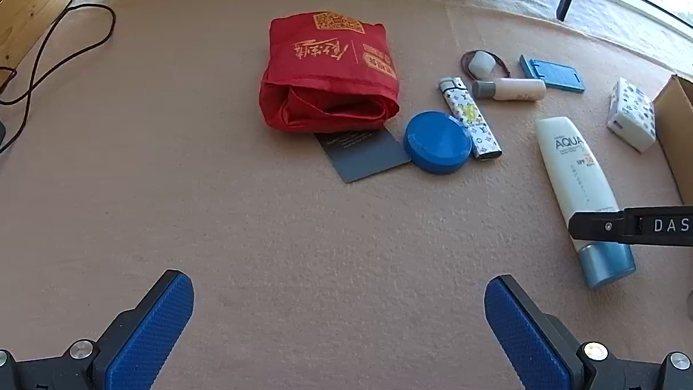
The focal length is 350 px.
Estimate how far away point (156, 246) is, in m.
0.204
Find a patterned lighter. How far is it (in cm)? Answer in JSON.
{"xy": [485, 147], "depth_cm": 24.4}
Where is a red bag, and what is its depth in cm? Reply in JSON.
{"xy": [330, 77], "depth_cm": 23.4}
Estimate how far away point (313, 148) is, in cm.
25.0
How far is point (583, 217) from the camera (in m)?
0.191
